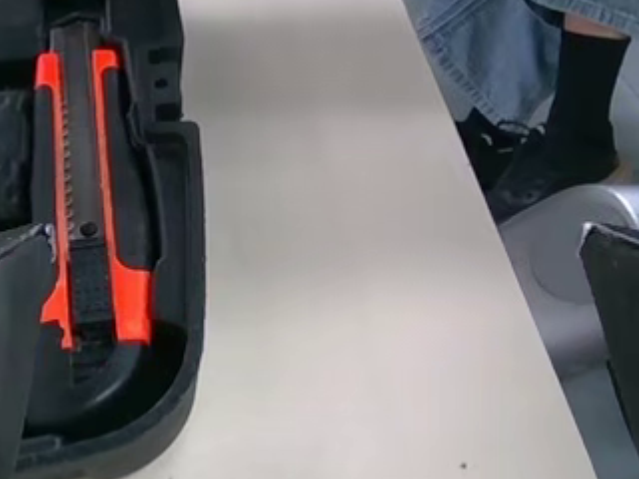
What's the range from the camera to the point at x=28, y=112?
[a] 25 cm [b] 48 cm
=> [a]
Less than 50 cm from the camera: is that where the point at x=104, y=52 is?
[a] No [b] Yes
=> [b]
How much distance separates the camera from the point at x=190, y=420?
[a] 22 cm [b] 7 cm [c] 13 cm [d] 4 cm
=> [a]
